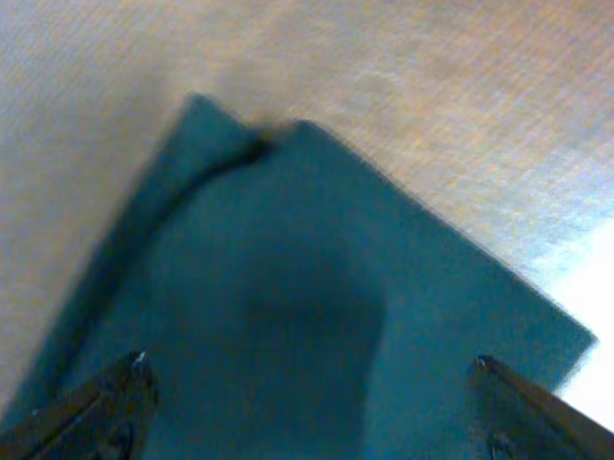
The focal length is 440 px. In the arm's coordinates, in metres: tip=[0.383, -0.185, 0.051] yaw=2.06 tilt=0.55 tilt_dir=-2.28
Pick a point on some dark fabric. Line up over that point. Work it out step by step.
Dark fabric: pixel (314, 307)
Going straight down, the gripper lands at: (346, 330)
Offset right in the image ≈ -0.012 m
Offset up in the image ≈ 0.007 m
Image right, in the arm's axes = (cos(yaw), sin(yaw)) = (cos(2.06), sin(2.06)) = (-0.470, 0.883)
Image up, in the arm's axes = (-sin(yaw), cos(yaw)) = (-0.883, -0.470)
Move = offset right × image right + offset up × image up = -0.012 × (-0.470, 0.883) + 0.007 × (-0.883, -0.470) = (-0.001, -0.014) m
Goal = tip + move = (0.383, -0.185) + (-0.001, -0.014) = (0.382, -0.199) m
Distance to move = √((-0.001)² + (-0.014)²) = 0.014 m
Lined up already (within 0.02 m)? 0.014 < 0.02, so yes
